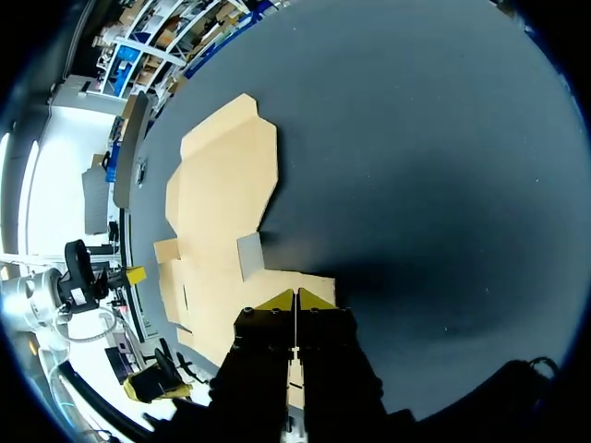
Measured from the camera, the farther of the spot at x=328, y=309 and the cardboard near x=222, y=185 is the cardboard near x=222, y=185.
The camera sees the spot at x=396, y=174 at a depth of 13.1 centimetres.
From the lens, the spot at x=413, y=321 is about 11.7 centimetres away.
